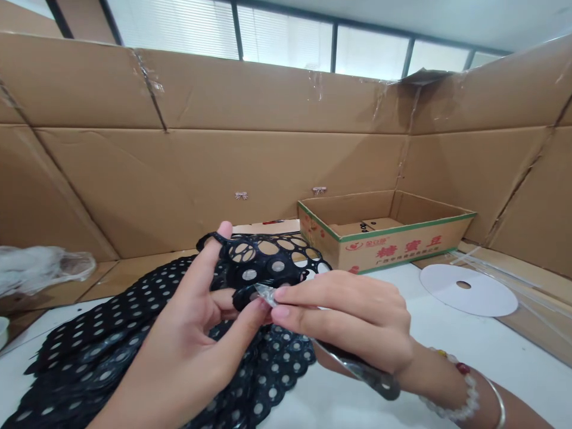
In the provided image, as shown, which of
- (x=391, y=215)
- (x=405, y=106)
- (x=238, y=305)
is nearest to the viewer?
(x=238, y=305)

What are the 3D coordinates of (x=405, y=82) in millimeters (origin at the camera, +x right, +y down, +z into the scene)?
(340, -498, 494)

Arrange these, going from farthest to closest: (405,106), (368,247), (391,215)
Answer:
(391,215) > (405,106) > (368,247)

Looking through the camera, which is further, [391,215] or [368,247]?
[391,215]

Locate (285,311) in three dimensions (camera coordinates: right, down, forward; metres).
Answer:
(0.000, 0.078, 0.118)

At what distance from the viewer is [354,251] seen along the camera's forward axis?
1.347ft

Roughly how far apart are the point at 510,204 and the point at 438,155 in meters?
0.252

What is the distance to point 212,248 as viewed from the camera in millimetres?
143

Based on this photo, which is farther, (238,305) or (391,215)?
(391,215)

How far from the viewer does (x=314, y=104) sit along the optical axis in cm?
48.6

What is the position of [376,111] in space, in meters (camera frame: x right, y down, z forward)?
(0.268, -0.400, 0.524)

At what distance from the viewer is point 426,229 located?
1.395 feet

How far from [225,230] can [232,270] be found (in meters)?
0.040

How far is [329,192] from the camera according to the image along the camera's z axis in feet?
2.093

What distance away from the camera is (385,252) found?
0.439 m

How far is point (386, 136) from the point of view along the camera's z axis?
0.573 m

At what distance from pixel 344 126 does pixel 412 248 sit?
48.5cm

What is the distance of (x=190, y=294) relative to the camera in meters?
0.126

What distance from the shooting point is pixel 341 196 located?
652 millimetres

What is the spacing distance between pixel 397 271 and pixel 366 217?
0.304 metres

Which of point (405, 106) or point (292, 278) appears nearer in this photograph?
point (292, 278)

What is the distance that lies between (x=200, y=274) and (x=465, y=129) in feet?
2.279
